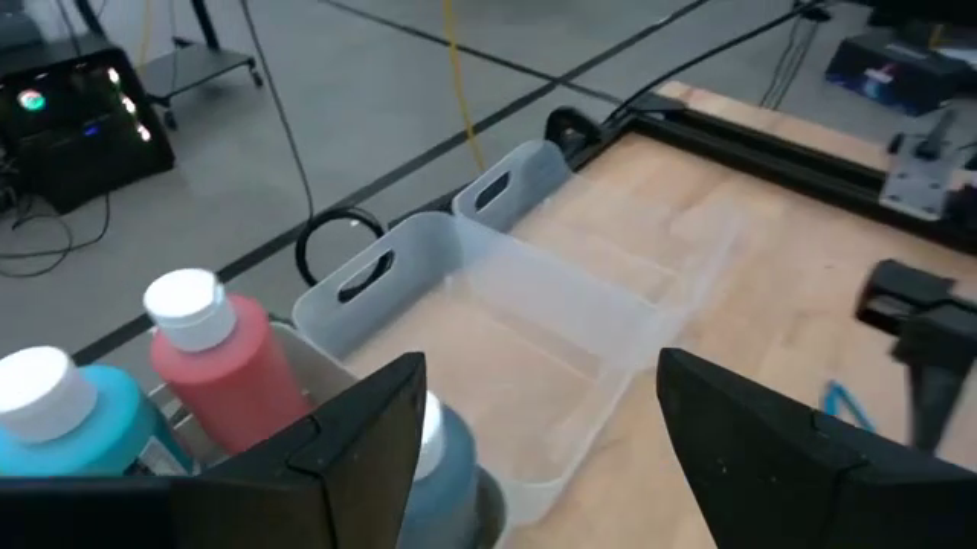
Where's the blue bottle at (83, 426) relative to the claw, left or right? -> left
What forward distance along the gripper's pointing direction separates the fingertips from the white cap at (49, 397)? In cm, please. -> 5.0
For alignment with the red bottle at (216, 351), what lateral step should the arm take? In cm, please. Positive means right. -> -12.9
Gripper needs to go left or right to reach the white cap at (49, 397)? -> left
